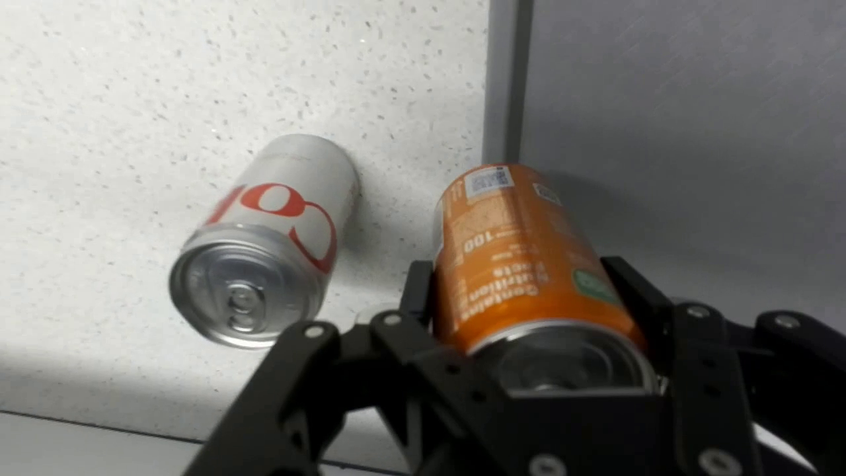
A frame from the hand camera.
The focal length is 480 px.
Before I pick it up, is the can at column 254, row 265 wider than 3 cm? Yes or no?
yes
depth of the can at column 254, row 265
17.4 cm, roughly.
